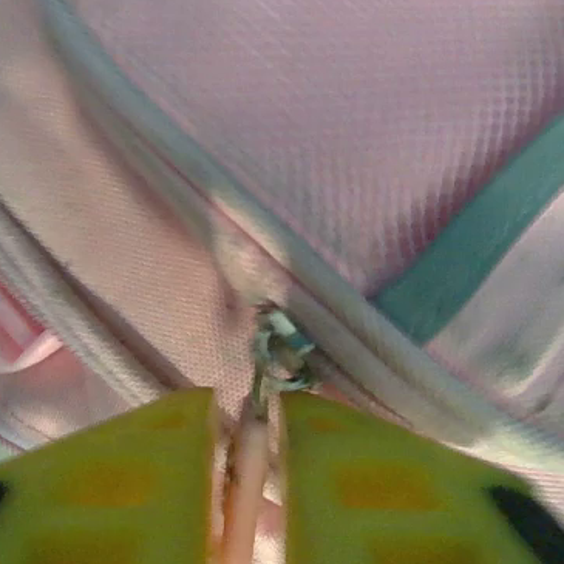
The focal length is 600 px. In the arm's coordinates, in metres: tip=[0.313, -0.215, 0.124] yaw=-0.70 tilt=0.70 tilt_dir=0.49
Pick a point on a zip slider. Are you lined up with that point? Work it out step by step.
Zip slider: at (278, 357)
Where the gripper would land if lowered straight down: (244, 422)
Error right in the image: about 0.004 m
Error up in the image: about 0.010 m
Image right, in the arm's axes = (cos(yaw), sin(yaw)) = (cos(-0.70), sin(-0.70)) = (0.765, -0.644)
Image up, in the arm's axes = (-sin(yaw), cos(yaw)) = (0.644, 0.765)
Move = error right * image right + error up * image up = 0.004 * (0.765, -0.644) + 0.010 * (0.644, 0.765) = (0.010, 0.005) m
Target = tip + move = (0.313, -0.215) + (0.010, 0.005) = (0.323, -0.210) m
Distance to move = sqrt(0.010^2 + 0.005^2) = 0.011 m
Lined up (within 0.02 m)? 0.011 < 0.02, so yes
